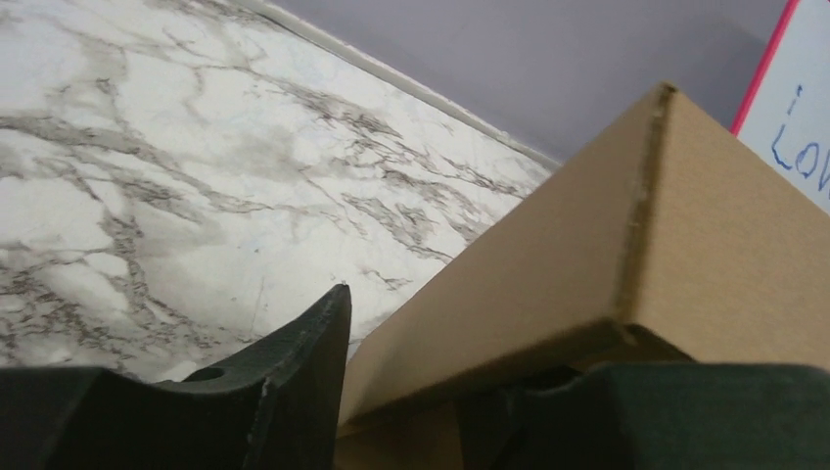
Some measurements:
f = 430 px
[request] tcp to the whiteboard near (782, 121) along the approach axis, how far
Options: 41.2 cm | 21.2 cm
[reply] 21.2 cm
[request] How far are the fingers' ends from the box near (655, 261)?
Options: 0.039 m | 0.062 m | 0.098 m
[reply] 0.098 m
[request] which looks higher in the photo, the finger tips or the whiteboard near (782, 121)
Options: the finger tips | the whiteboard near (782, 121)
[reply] the whiteboard near (782, 121)
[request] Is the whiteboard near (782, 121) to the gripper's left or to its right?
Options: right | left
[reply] right
